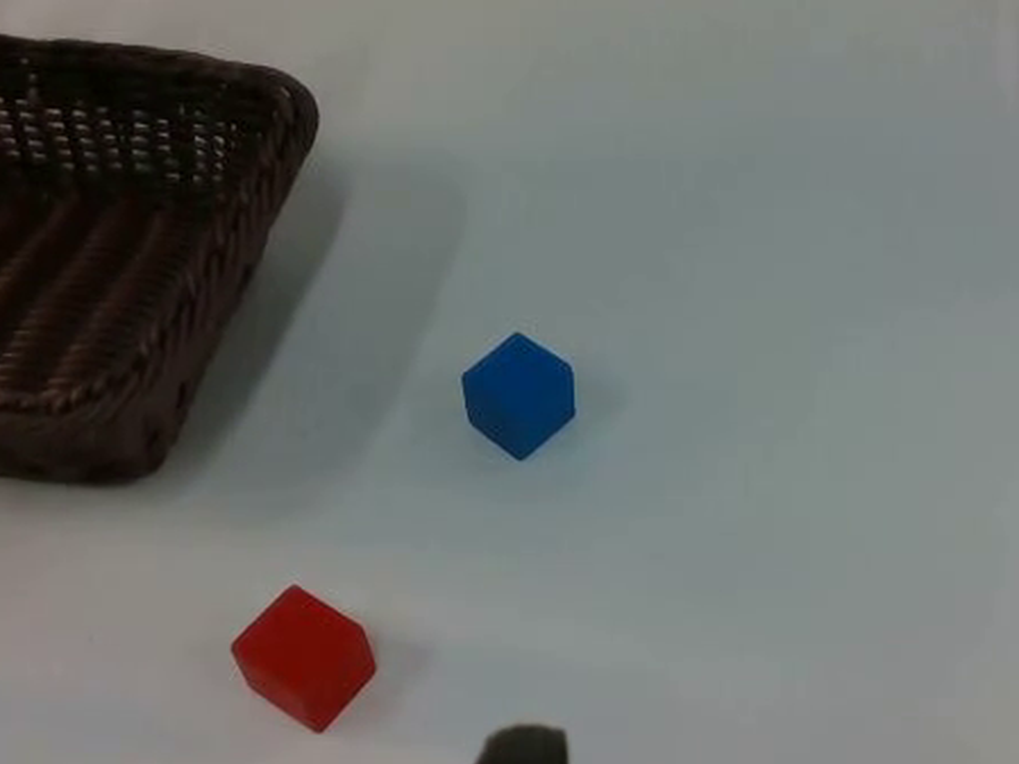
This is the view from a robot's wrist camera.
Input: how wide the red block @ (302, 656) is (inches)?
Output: 1.5 in.
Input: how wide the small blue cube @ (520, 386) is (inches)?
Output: 1.6 in.
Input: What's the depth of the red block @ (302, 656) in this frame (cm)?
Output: 42.2 cm.
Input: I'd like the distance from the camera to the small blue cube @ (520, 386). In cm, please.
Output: 49.1 cm.
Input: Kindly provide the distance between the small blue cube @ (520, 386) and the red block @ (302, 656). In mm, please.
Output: 126 mm.
